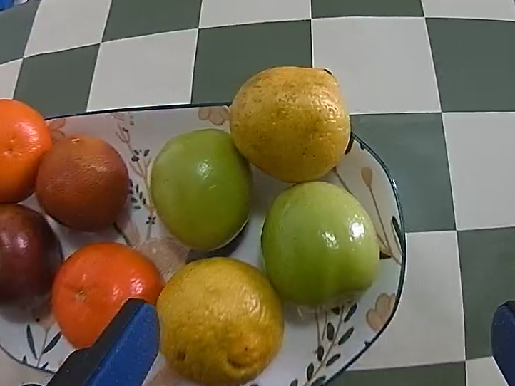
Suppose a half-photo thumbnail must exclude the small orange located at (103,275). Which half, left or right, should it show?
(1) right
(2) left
1
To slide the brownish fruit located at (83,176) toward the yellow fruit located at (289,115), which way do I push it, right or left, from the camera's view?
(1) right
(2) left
1
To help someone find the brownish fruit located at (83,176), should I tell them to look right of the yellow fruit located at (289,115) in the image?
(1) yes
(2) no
2
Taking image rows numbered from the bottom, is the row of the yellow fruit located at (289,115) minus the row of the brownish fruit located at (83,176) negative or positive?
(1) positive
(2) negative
1
